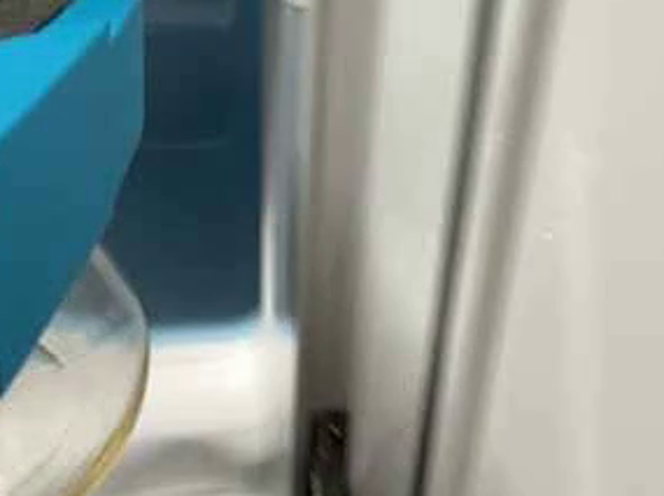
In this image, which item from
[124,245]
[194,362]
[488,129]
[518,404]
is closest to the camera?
[488,129]

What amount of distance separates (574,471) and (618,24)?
0.08m

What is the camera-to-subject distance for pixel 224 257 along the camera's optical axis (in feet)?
1.26

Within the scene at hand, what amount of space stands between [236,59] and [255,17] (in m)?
0.02

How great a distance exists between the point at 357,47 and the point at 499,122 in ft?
0.14

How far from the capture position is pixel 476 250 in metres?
0.18

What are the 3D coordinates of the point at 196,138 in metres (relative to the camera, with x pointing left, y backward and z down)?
(0.059, -0.444, -0.048)

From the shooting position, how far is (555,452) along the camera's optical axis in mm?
191

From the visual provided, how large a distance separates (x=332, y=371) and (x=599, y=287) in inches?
3.95

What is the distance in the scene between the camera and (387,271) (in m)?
0.22

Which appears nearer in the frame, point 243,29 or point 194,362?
point 194,362

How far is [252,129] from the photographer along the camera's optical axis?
446 mm

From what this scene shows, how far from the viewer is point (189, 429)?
0.32m

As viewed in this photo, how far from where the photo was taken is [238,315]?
1.187 ft

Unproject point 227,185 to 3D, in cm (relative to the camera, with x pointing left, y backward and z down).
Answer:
(4.3, -42.2, -2.6)

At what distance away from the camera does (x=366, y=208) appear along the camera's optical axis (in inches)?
8.63

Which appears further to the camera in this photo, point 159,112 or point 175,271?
point 159,112

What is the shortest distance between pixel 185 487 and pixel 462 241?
0.501ft

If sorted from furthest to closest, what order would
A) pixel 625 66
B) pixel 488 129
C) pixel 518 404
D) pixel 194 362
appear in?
pixel 194 362, pixel 518 404, pixel 488 129, pixel 625 66

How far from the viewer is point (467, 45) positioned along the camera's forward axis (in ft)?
0.55

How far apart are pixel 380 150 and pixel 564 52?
58mm

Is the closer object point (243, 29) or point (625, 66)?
point (625, 66)

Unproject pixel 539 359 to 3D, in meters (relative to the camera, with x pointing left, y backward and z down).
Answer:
(-0.038, -0.186, 0.020)
